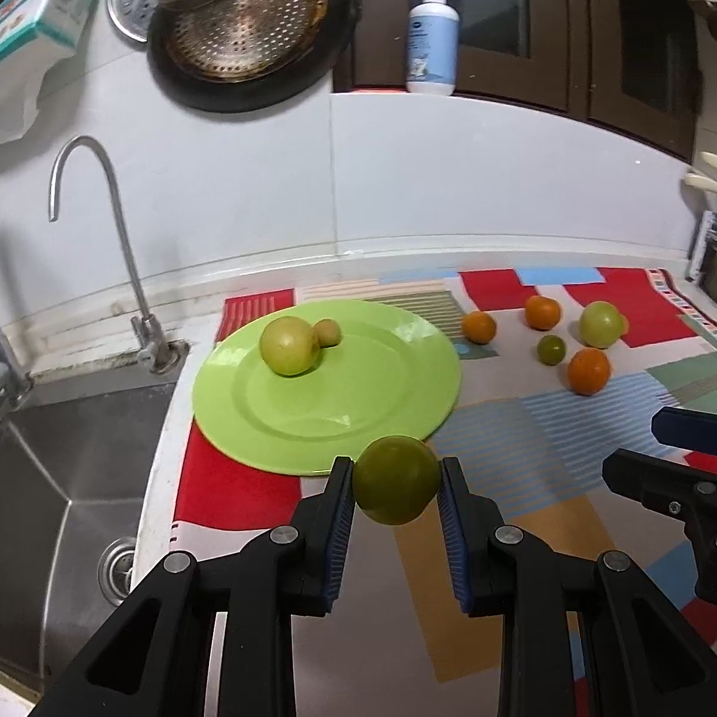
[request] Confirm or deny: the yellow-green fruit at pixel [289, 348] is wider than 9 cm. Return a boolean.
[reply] False
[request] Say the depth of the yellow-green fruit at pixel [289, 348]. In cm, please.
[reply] Roughly 27.8 cm.
